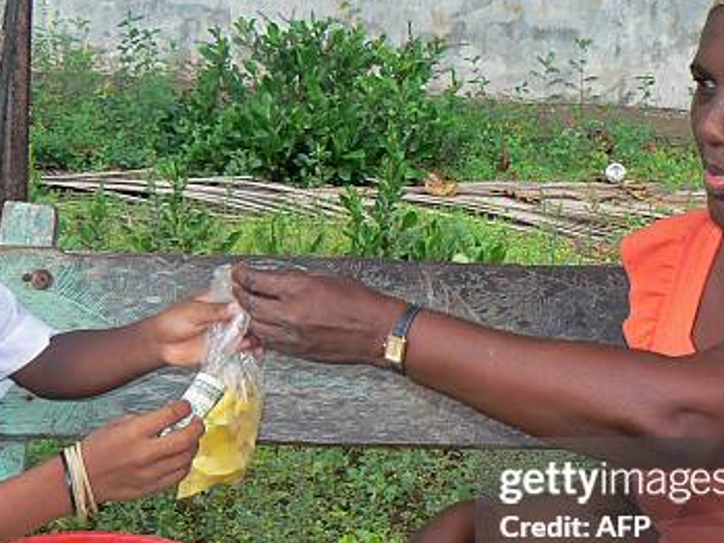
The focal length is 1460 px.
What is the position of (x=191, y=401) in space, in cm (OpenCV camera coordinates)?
(-24, 19, 209)

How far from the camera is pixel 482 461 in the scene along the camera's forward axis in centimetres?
505

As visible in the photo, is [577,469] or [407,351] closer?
[407,351]

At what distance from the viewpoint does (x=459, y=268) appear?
3.10 metres

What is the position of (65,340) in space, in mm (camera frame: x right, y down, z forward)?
(-557, 131, 2741)

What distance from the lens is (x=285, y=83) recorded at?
735 centimetres

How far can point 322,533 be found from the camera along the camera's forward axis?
14.6ft

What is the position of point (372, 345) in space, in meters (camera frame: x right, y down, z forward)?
(0.01, 0.10, 2.06)

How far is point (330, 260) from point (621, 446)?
1.11m

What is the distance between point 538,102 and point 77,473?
667cm

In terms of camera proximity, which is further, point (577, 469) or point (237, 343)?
point (577, 469)

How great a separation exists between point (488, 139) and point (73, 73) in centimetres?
224

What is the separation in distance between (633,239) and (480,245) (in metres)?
2.75

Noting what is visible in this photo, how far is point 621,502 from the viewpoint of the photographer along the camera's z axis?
8.45ft

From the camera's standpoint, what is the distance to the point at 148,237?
548cm

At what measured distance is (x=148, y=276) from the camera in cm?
307

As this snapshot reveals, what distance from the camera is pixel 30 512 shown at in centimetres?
204

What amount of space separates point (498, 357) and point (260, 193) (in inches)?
179

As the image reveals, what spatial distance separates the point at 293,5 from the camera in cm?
807

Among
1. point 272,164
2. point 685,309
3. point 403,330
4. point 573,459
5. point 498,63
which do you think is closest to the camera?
point 403,330

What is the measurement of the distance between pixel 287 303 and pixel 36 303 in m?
1.11

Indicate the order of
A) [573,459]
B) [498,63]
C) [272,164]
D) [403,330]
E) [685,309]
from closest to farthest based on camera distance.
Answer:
[403,330]
[685,309]
[573,459]
[272,164]
[498,63]

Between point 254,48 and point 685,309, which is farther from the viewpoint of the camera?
point 254,48
